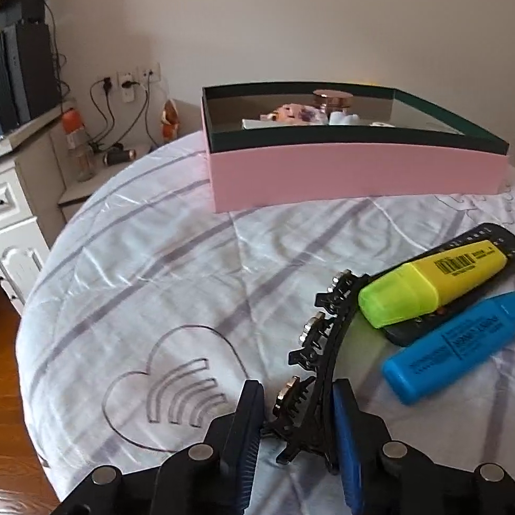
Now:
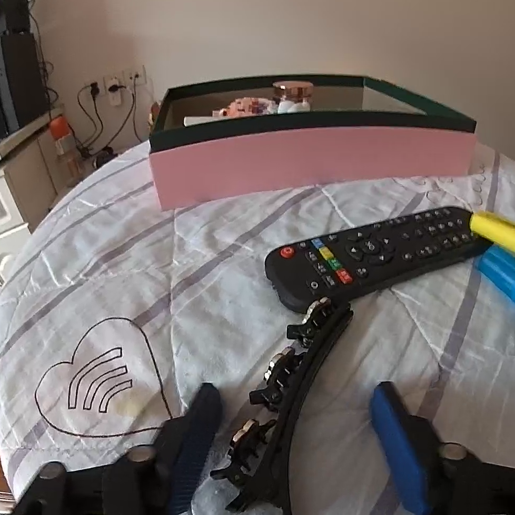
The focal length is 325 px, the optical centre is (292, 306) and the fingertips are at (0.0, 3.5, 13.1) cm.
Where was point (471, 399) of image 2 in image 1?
out of view
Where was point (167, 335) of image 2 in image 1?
[254, 345]
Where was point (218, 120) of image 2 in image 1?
[276, 126]
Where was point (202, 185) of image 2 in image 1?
[259, 190]
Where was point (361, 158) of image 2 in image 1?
[408, 174]
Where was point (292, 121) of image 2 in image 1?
[347, 134]
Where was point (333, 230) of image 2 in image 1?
[394, 244]
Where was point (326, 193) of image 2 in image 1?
[379, 206]
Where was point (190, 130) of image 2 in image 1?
[249, 134]
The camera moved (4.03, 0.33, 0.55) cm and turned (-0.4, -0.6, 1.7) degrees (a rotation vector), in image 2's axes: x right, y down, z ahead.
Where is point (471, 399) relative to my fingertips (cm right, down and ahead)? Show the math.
Same point in image 1: out of view, so can't triangulate
Depth by eye: about 11.2 cm
Right of the camera: about 7.2 cm
Down from the camera: about 3.7 cm
From the fingertips = (right, down, depth) - fingertips = (7.2, 3.7, 11.2) - (0.0, 3.5, 13.1) = (7.2, 0.2, -1.9) cm
Between the fingers? no
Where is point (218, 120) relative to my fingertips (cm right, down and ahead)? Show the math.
Same point in image 1: (276, 126)
Lens distortion: too large to triangulate
Depth by eye: about 18.4 cm
Right of the camera: about -4.8 cm
Down from the camera: about -12.2 cm
From the fingertips = (right, down, depth) - fingertips = (-4.8, -12.2, 18.4) - (0.0, 3.5, 13.1) = (-4.8, -15.7, 5.3) cm
Between the fingers? no
